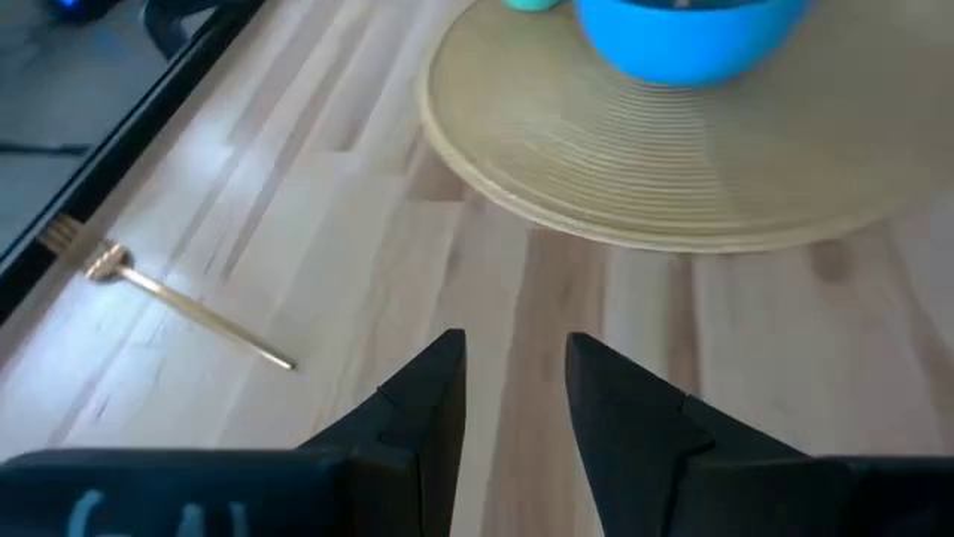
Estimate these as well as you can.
Measuring sideways from the bowl located at 687,45, which edge of the frame, left or right, could a ruler reach only in the longest distance? -> left
If this photo were cropped to just its right half, would most of the bowl located at 687,45 survive the crop? -> yes
